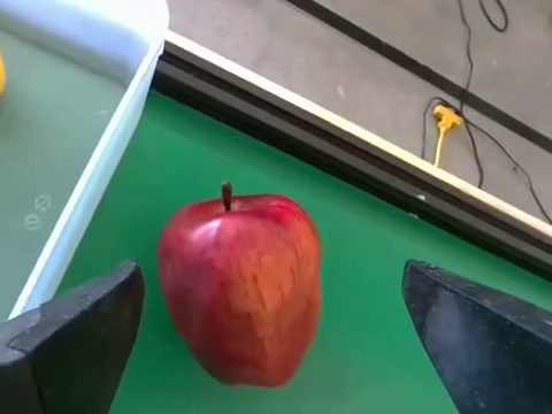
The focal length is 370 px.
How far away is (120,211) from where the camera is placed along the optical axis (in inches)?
6.91

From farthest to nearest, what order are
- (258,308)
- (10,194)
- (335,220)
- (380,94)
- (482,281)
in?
(380,94) → (482,281) → (335,220) → (10,194) → (258,308)

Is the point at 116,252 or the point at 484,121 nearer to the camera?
the point at 116,252

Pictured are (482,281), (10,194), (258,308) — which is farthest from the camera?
(482,281)

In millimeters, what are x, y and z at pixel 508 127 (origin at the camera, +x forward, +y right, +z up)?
(1683, 992, 343)

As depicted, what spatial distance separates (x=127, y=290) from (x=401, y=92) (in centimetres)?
158.2

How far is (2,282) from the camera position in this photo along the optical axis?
0.149 m

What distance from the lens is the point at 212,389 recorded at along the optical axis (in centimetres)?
16.9

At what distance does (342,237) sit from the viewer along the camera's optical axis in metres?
0.216

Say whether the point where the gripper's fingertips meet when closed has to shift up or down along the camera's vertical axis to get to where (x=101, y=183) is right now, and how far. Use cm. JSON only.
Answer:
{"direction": "up", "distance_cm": 3.1}

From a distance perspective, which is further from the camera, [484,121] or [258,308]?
[484,121]

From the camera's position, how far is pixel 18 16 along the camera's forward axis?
0.572ft

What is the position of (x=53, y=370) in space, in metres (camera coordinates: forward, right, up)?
(0.060, -0.038, -0.028)

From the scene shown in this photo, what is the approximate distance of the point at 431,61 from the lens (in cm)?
163.1

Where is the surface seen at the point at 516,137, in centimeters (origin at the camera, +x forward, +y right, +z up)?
(168.4, 102.5, 29.8)

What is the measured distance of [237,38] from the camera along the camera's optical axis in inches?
51.14

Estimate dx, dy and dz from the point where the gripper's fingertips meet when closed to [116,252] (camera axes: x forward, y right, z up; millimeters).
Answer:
(60, -75, -1)

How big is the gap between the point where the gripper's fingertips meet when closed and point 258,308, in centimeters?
2.3

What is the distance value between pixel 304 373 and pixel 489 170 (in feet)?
5.336

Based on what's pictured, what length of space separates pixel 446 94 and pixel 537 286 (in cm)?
153.0

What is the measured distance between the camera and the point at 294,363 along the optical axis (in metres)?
0.143

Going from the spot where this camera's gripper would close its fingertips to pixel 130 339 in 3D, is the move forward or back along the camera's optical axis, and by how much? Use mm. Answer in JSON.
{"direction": "back", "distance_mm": 18}

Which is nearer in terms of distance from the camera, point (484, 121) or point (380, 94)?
point (380, 94)

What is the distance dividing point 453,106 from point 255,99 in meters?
1.612

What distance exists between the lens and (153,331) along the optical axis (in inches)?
6.55

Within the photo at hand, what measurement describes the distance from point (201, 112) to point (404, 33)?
5.498 ft

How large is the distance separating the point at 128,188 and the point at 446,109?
1.601 meters
